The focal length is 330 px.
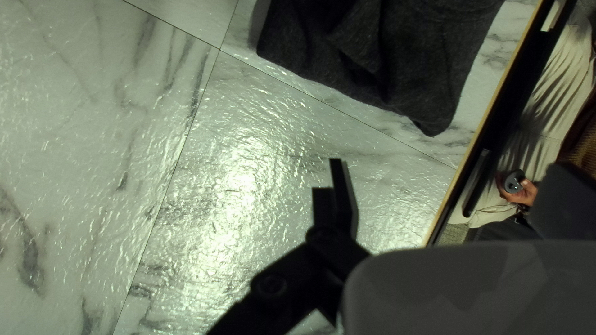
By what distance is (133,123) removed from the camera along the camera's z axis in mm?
221

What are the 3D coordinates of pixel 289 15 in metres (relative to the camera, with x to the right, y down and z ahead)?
(-0.007, -0.110, 0.230)

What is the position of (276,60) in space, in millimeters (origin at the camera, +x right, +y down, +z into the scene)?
(-17, -84, 244)

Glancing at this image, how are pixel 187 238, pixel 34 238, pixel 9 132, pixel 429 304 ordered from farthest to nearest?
pixel 187 238, pixel 34 238, pixel 9 132, pixel 429 304

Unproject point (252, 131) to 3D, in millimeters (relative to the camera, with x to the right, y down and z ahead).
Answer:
(-37, -34, 264)

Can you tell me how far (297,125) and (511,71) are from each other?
0.278m

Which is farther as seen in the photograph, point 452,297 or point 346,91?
point 346,91

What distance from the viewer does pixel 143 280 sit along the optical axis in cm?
25.8

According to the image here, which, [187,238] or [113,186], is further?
[187,238]

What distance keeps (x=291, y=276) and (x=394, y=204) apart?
0.981ft

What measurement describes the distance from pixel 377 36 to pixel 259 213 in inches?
6.60

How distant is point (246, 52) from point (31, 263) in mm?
202

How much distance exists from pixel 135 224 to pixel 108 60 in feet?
0.368

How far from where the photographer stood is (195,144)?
245 mm

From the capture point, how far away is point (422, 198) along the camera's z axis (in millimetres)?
393

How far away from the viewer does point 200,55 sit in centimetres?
22.8

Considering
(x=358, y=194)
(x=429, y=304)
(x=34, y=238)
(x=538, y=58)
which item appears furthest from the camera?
(x=538, y=58)

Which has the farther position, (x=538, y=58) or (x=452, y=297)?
(x=538, y=58)

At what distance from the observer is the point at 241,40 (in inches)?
9.36

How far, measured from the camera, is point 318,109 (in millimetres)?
287

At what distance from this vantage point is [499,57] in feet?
1.173

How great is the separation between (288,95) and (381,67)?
75 mm

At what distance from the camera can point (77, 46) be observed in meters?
0.194
